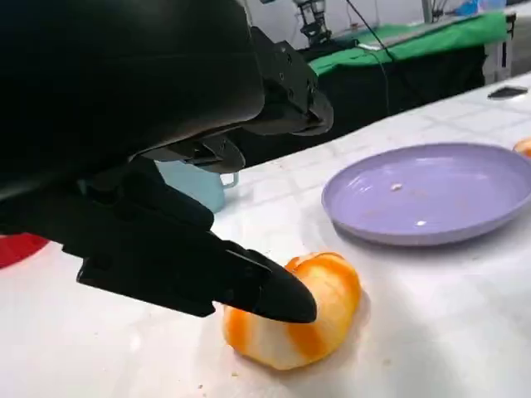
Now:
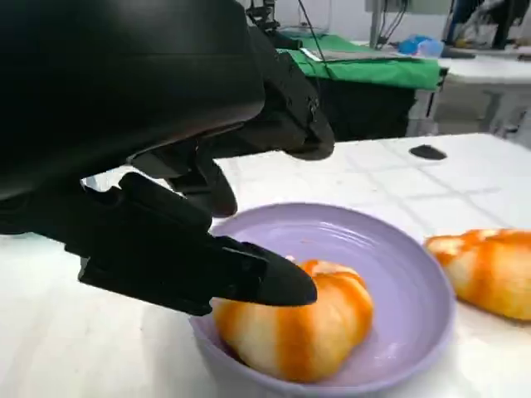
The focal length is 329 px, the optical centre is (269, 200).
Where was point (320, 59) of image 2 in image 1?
[380, 47]
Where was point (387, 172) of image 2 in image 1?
[467, 117]
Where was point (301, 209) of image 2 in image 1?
[397, 154]
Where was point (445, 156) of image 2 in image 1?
[525, 90]
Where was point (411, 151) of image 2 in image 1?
[489, 96]
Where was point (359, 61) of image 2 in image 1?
[417, 37]
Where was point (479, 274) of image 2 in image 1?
out of view
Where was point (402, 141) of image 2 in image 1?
[478, 91]
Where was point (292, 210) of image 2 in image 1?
[389, 156]
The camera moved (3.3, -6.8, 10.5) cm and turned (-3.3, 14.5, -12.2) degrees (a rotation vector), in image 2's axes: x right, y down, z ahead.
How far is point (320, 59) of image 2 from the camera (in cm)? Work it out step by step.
Same point in image 1: (380, 47)
Lens distortion: small
Corrected for the turn = (380, 47) rotated by (3.3, -14.5, 12.2) degrees = (325, 51)
Parallax in y = 51 - 59 = -8 px, too small to triangulate
Depth: about 82.3 cm
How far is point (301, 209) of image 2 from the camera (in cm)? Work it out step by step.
Same point in image 1: (397, 154)
Lens distortion: small
Corrected for the turn = (397, 154) rotated by (3.3, -14.5, 12.2) degrees = (317, 156)
Parallax in y = 156 - 209 = -53 px
Pixels from centre = 156 - 200 = -44 px
Depth = (focal length * move down - pixels from centre * move ahead) / parallax = (329 * (-6.8) - (-44) * 10.5) / (-53) = (-2237.2 - (-462)) / (-53) = -1775.2 / (-53) = 33.5 cm
